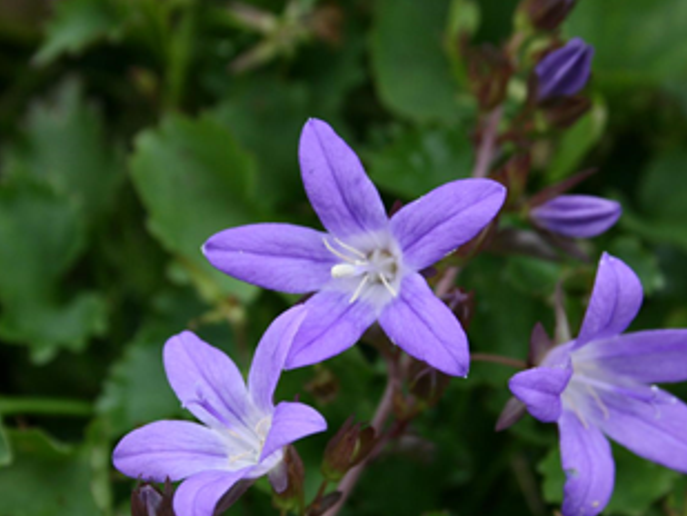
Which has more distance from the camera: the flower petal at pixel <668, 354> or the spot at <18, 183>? spot at <18, 183>
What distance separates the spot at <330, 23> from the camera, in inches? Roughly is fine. 11
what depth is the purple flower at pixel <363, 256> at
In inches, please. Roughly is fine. 8
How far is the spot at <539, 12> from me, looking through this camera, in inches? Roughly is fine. 9
